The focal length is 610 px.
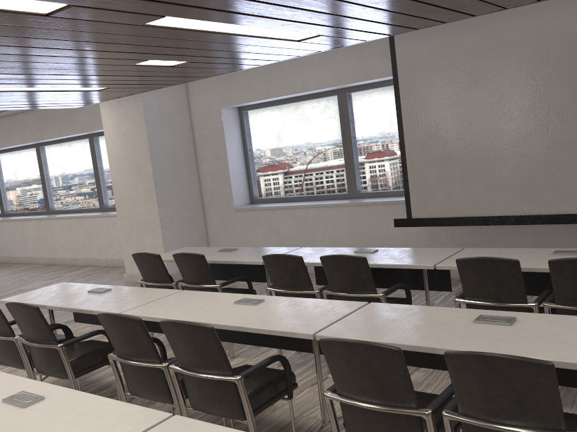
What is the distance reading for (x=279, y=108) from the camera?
8.49m

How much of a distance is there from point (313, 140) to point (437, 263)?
4.24 metres

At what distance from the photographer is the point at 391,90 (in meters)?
7.46

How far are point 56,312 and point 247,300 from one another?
4680mm

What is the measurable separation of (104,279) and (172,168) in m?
2.25

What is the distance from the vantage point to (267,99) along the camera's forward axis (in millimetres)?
8131

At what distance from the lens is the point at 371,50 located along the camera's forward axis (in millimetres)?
7065

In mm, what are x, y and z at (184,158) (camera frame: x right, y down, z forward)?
(-1500, -829, 8796)

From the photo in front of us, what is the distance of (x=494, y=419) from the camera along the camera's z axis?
222 centimetres

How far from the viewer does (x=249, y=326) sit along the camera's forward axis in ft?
10.9

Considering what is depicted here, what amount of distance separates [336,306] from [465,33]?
3.49 m

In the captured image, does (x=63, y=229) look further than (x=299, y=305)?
Yes

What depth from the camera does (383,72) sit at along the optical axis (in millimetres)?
7025

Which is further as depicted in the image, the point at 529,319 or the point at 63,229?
the point at 63,229

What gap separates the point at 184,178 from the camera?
880 cm

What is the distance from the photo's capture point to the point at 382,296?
13.6 feet

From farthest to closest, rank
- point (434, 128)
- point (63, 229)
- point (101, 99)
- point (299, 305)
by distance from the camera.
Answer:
point (63, 229) > point (101, 99) > point (434, 128) > point (299, 305)

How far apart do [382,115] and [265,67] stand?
168cm

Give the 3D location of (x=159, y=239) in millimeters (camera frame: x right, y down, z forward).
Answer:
(-1776, 320, 8450)

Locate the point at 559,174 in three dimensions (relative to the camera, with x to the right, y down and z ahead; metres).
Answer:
(2.42, -0.37, 5.50)

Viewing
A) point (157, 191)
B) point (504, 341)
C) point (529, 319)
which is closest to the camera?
point (504, 341)

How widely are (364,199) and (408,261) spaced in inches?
132

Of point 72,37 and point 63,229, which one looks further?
point 63,229
